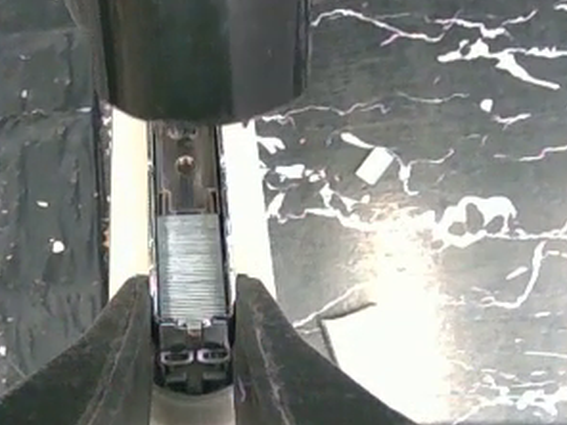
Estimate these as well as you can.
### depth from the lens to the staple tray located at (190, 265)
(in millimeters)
136 mm

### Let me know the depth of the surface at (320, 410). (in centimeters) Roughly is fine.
8 cm

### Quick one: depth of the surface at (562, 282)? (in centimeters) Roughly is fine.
41 cm

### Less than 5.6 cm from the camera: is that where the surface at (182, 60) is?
no

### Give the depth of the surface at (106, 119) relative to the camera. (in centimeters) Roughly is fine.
42 cm

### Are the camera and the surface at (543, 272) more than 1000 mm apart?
no

